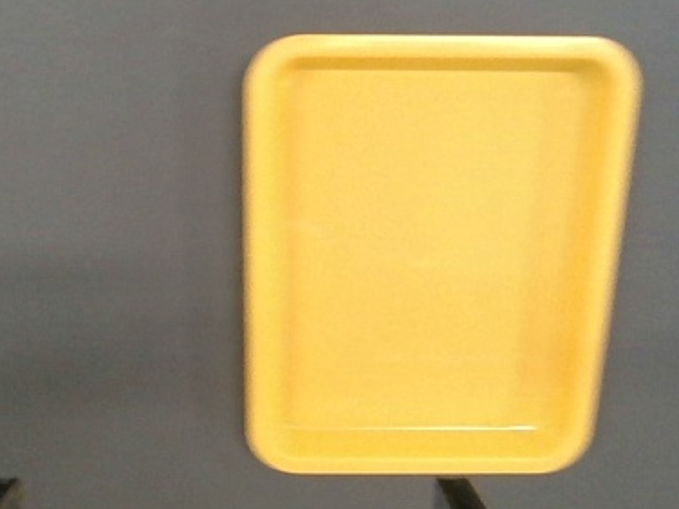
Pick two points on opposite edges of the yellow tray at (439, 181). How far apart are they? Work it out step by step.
Actual size: about 27.0 cm
Opposite edges: (246, 253), (616, 257)
Size in the image = sqrt((616 - 246)^2 + (257 - 253)^2) = 370 px
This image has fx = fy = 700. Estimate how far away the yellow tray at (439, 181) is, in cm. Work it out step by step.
Distance from the camera = focal length * actual size / size in the image = 700 * 27.0 / 370 = 51.1 cm
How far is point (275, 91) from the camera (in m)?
0.484
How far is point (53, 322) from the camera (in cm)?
55.6
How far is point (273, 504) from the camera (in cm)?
59.9
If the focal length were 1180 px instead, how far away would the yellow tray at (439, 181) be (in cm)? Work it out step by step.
Distance from the camera = focal length * actual size / size in the image = 1180 * 27.0 / 370 = 86.1 cm
